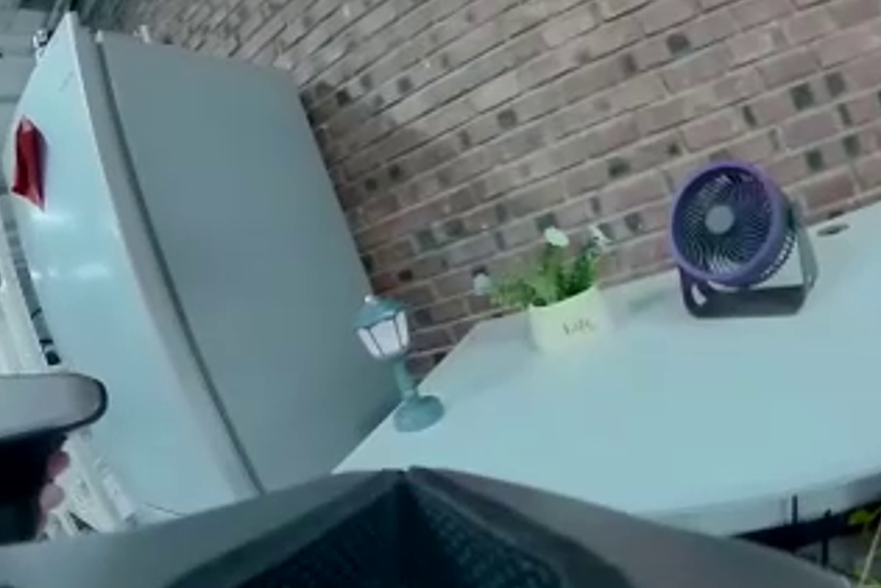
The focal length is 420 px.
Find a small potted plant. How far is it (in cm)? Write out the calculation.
Position in the image: (561, 299)
Opposite edges: (538, 261), (588, 338)
Apparent size = sqrt((588 - 538)^2 + (338 - 261)^2) = 92 px
Physical size: about 13.5 cm
Distance from the camera = focal length * physical size / apparent size = 420 * 13.5 / 92 = 61.6 cm
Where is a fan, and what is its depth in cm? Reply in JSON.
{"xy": [734, 224], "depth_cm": 42.3}
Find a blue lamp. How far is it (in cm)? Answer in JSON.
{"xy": [383, 324], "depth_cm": 53.2}
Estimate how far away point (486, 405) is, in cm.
53.9
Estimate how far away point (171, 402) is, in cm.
53.8
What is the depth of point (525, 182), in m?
0.843
